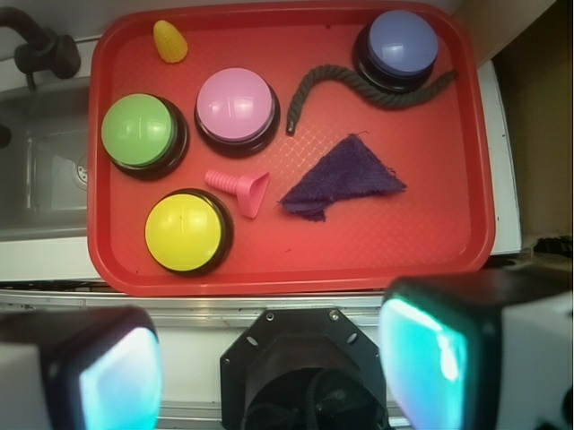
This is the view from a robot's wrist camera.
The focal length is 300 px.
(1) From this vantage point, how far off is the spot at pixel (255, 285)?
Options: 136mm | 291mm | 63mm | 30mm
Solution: 291mm
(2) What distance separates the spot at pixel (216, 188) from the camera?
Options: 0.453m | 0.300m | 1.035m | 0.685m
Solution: 0.300m
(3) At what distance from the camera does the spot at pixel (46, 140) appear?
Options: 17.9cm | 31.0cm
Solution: 31.0cm
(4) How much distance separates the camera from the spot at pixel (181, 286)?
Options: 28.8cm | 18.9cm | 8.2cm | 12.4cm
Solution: 28.8cm
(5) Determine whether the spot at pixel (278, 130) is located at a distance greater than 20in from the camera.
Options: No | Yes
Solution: No
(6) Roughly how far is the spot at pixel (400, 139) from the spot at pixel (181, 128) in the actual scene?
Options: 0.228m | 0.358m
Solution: 0.228m
